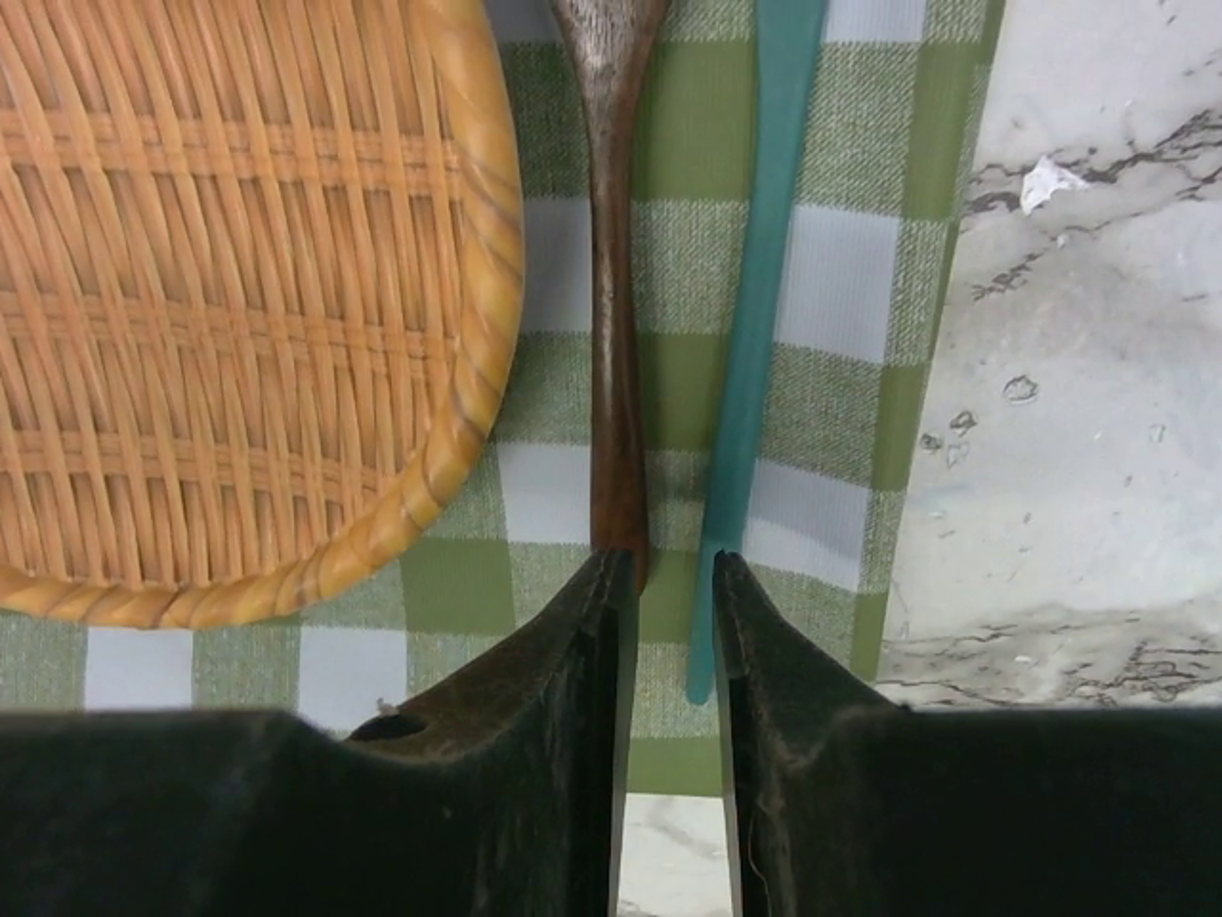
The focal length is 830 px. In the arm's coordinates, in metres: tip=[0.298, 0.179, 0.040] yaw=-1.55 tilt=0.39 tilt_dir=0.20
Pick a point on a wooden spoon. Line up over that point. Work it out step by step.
Wooden spoon: at (604, 62)
Spot straight below the gripper: (683, 508)
Error right in the picture: about -0.009 m
Error up in the picture: about 0.081 m
Picture right, in the arm's axes = (cos(yaw), sin(yaw)) = (cos(-1.55), sin(-1.55)) = (0.021, -1.000)
Picture up, in the arm's axes = (-sin(yaw), cos(yaw)) = (1.000, 0.021)
Move = error right * picture right + error up * picture up = -0.009 * (0.021, -1.000) + 0.081 * (1.000, 0.021) = (0.081, 0.011) m
Goal = tip + move = (0.298, 0.179) + (0.081, 0.011) = (0.379, 0.190) m
Distance to move = sqrt(0.081^2 + 0.011^2) = 0.082 m
Lined up before moving (within 0.02 m)? 0.082 >= 0.02, so no
